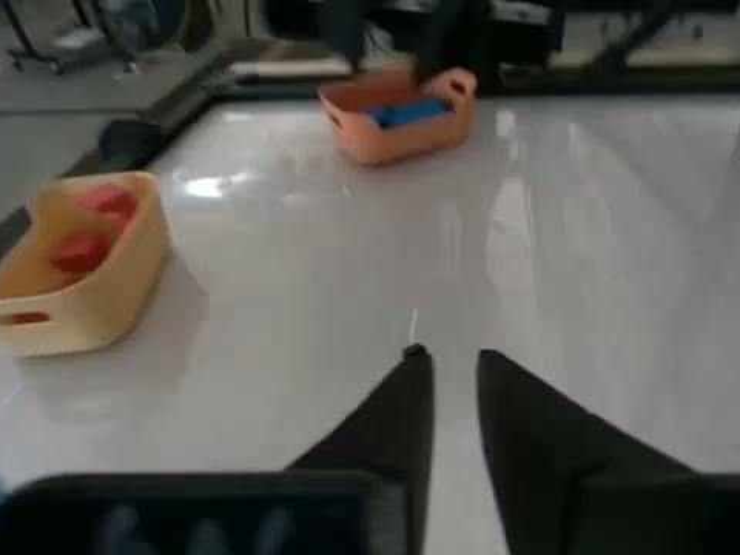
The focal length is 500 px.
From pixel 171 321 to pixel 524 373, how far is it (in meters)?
0.330

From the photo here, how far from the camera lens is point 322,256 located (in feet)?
1.380

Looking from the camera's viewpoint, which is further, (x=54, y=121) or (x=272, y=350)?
(x=54, y=121)

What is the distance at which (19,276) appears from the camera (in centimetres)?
39.1

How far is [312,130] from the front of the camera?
622 mm

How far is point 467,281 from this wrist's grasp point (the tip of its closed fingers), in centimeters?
26.9

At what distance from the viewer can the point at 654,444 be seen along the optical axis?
0.244 meters

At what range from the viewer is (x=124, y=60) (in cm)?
394.2

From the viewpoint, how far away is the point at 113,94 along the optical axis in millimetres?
3402

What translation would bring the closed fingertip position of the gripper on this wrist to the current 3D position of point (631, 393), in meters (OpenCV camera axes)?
(0.129, 0.046, 0.162)

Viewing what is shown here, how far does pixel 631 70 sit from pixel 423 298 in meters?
0.490

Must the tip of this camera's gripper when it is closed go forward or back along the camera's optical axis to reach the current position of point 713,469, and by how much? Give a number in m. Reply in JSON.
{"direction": "forward", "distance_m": 0.122}

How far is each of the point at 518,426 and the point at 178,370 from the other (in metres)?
0.297

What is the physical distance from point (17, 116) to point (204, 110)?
3351mm

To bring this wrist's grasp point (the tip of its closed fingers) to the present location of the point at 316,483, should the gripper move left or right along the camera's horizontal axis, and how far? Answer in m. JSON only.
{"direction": "left", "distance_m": 0.023}

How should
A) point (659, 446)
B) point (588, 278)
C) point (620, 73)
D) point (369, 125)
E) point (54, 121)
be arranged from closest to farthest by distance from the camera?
1. point (659, 446)
2. point (588, 278)
3. point (369, 125)
4. point (620, 73)
5. point (54, 121)

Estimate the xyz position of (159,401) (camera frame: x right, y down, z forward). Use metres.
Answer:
(-0.126, 0.075, 0.311)

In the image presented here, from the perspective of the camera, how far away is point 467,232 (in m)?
0.421

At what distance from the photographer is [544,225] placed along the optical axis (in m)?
0.416

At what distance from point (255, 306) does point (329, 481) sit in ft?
1.149

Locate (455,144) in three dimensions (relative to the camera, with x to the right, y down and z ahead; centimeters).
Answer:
(9.6, -14.8, 54.9)

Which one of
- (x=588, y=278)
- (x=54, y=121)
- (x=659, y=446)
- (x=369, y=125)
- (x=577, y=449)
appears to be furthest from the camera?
(x=54, y=121)

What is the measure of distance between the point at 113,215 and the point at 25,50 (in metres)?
4.647

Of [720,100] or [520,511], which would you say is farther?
[720,100]

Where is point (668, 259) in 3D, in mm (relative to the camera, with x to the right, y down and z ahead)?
(227, -14, 361)

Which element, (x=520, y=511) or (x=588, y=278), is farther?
(x=588, y=278)

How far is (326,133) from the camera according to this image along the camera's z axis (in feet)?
2.015
